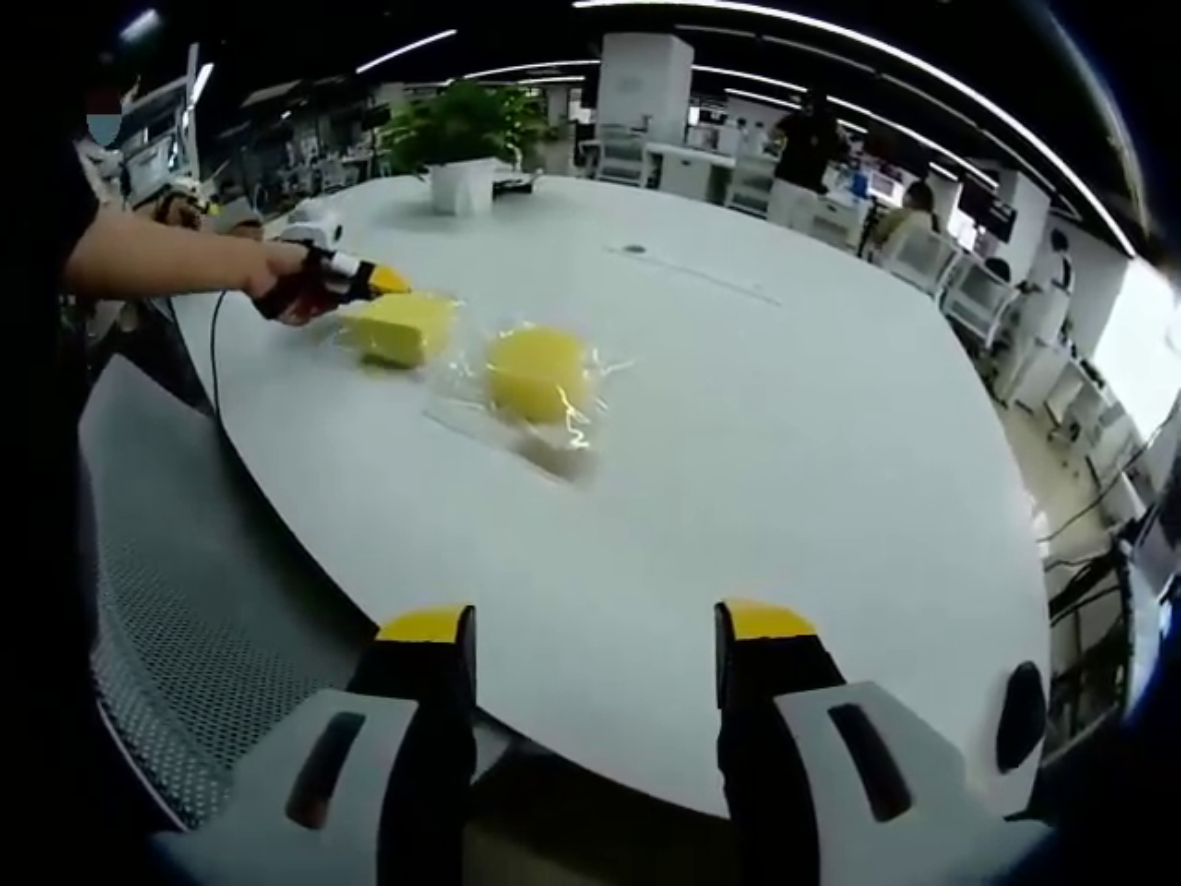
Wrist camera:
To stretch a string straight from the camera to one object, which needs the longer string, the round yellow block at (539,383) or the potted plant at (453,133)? the potted plant
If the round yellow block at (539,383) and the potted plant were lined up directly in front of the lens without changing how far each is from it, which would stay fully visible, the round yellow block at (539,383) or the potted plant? the round yellow block
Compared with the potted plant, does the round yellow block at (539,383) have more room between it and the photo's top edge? yes
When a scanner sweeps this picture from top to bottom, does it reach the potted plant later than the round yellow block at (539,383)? no
